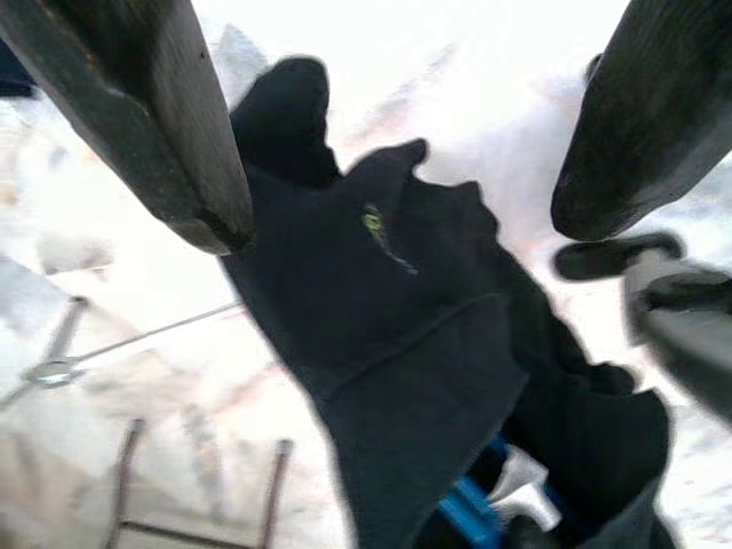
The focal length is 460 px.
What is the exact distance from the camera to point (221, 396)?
40.68 inches

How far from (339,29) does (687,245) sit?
661mm

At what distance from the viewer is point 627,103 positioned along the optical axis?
72 millimetres

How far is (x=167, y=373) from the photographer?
3.408ft

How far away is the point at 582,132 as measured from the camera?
0.09m

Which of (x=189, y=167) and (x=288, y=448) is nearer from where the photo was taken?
(x=189, y=167)

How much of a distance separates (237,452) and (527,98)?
0.96 meters

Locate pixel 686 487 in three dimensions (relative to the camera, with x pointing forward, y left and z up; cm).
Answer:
(89.1, -62.9, -40.8)

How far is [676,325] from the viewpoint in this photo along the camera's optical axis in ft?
1.25

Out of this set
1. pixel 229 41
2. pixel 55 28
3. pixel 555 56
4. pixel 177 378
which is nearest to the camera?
pixel 55 28

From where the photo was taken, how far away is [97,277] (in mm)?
1009

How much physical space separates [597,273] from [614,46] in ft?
2.46

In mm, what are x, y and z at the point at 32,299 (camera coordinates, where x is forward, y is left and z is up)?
(1070, 793, -43)

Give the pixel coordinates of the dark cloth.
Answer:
[390, 343]

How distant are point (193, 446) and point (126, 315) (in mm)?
354

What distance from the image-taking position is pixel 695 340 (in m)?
0.35

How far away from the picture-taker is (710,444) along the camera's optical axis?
0.85m

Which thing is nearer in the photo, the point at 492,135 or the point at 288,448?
the point at 492,135
